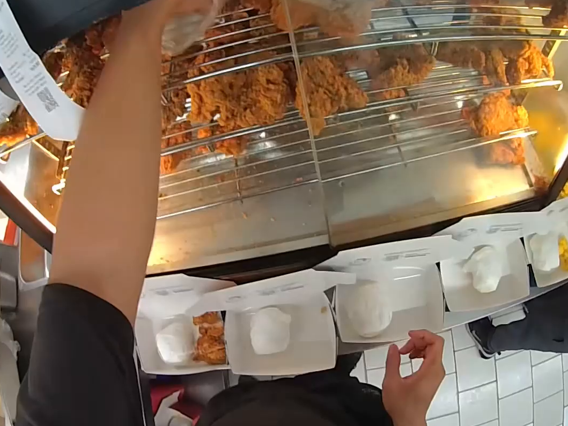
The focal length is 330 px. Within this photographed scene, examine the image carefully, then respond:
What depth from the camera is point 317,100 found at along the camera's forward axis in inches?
13.84

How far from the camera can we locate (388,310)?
0.562 meters

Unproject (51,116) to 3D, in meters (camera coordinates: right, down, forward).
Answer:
(-0.198, -0.078, 0.220)

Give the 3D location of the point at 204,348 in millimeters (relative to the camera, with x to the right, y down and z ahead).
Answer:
(-152, 261, 584)

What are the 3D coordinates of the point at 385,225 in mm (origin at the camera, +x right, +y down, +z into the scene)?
(158, 20, 499)

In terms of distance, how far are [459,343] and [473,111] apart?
107.9cm

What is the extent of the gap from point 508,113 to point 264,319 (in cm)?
55.9

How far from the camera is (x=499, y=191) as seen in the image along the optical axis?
0.485 meters

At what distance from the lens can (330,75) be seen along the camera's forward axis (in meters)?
0.354

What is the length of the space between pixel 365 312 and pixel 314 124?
0.350 m

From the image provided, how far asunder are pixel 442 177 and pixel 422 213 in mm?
74

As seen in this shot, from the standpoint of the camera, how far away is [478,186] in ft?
1.636

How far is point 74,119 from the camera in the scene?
22.5 centimetres

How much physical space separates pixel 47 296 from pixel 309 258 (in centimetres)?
36.9

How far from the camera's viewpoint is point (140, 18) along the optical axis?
0.225 m

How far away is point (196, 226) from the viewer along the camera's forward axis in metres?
0.562

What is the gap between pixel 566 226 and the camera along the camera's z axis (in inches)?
20.95

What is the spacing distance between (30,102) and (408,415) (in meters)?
0.543
